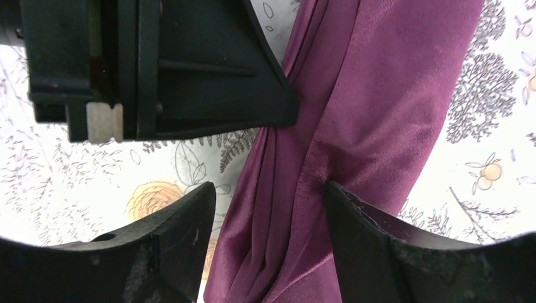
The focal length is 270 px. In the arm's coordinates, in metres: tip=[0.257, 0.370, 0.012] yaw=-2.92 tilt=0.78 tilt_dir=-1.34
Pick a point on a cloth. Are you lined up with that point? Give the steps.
Cloth: at (375, 63)
Where the gripper would land if it went straight down: (269, 188)
Gap right in the image ≈ 0.057 m
Gap up in the image ≈ 0.066 m
Image right, in the arm's axes = (cos(yaw), sin(yaw)) = (cos(-2.92), sin(-2.92)) = (-0.976, -0.220)
Image up, in the arm's axes = (-sin(yaw), cos(yaw)) = (0.220, -0.976)
Move = gap right × image right + gap up × image up = 0.057 × (-0.976, -0.220) + 0.066 × (0.220, -0.976) = (-0.041, -0.077) m
New position = tip + move = (0.257, 0.370) + (-0.041, -0.077) = (0.216, 0.293) m
Distance to move = √((-0.041)² + (-0.077)²) = 0.087 m
Lined up (within 0.02 m)? 0.087 ≥ 0.02, so no
